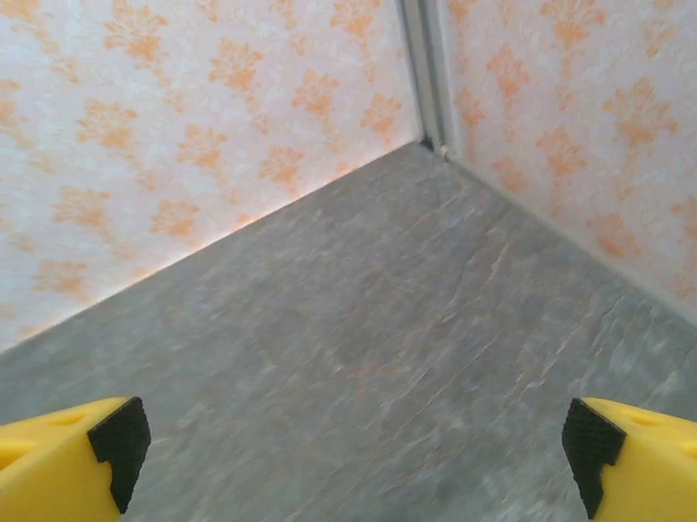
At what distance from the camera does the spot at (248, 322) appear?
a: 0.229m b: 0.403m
b
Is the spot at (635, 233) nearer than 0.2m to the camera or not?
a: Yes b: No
b
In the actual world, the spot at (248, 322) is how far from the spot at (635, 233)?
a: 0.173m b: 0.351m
b
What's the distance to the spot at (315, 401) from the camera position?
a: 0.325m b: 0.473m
a
